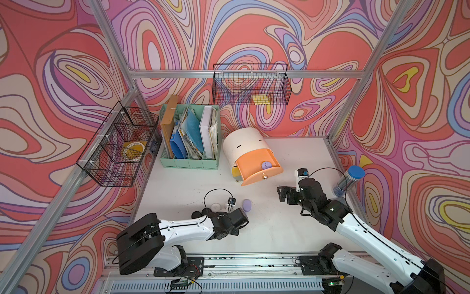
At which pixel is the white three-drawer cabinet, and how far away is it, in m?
(237, 143), 0.921 m
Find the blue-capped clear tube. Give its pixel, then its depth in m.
(354, 174), 0.805 m
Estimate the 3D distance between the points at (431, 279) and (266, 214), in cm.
57.7
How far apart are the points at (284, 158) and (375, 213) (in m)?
0.52
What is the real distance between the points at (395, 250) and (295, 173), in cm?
36.9
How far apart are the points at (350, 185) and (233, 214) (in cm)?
59.0
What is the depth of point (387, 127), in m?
0.79
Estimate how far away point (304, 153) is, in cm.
115.2
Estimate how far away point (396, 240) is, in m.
0.76
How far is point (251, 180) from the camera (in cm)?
77.1
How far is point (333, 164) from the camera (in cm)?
109.6
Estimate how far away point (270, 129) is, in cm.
121.6
